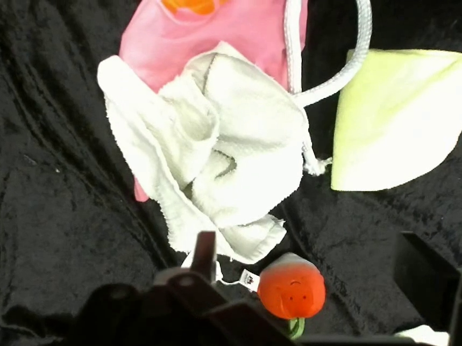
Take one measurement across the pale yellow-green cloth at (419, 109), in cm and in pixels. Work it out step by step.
Actual size ≈ 14.7 cm
Endpoints: (415, 178), (424, 50)
Size in the image = √((424 - 415)² + (178 - 50)²) = 128 px
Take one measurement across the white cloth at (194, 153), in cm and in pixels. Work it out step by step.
Actual size ≈ 17.2 cm
Endpoints: (140, 182), (294, 100)
Size in the image = √((294 - 140)² + (182 - 100)²) = 174 px
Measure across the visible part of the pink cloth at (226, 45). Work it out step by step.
Actual size ≈ 15.1 cm
Endpoints: (120, 45), (285, 45)
Size in the image = 285 - 120 = 165 px
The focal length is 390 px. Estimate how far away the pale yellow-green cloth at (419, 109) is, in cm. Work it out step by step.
Depth = focal length × actual size / size in the image = 390 × 14.7 / 128 = 44.8 cm
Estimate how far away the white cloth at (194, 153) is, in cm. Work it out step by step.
Depth = focal length × actual size / size in the image = 390 × 17.2 / 174 = 38.6 cm
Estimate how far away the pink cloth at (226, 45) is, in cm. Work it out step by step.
Depth = focal length × actual size / size in the image = 390 × 15.1 / 165 = 35.7 cm
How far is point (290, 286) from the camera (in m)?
0.454
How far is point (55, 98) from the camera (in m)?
0.395
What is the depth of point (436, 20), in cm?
44.1
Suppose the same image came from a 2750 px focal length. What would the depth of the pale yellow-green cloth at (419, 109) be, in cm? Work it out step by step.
Depth = focal length × actual size / size in the image = 2750 × 14.7 / 128 = 315.8 cm
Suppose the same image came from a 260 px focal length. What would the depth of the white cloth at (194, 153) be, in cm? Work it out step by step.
Depth = focal length × actual size / size in the image = 260 × 17.2 / 174 = 25.7 cm
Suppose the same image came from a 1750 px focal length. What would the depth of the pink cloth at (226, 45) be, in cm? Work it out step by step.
Depth = focal length × actual size / size in the image = 1750 × 15.1 / 165 = 160.2 cm
